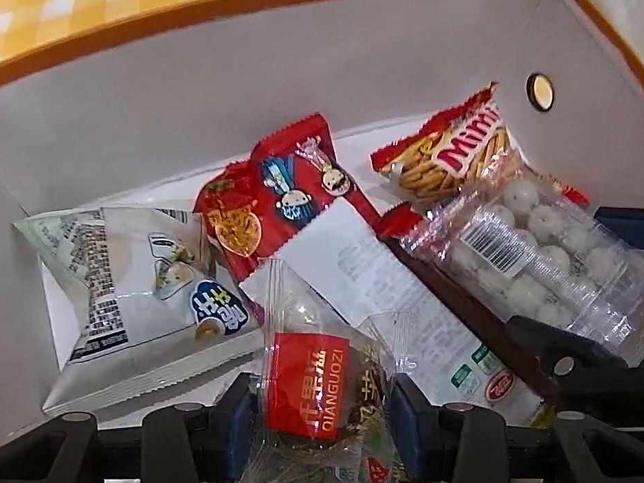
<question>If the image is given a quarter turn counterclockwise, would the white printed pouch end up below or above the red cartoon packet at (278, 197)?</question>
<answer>above</answer>
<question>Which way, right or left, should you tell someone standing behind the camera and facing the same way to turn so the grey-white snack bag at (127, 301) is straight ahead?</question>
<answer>left</answer>
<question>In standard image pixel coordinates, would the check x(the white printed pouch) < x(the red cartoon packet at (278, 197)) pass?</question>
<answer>no</answer>
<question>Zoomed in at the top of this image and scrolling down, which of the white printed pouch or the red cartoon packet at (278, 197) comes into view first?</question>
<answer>the red cartoon packet</answer>
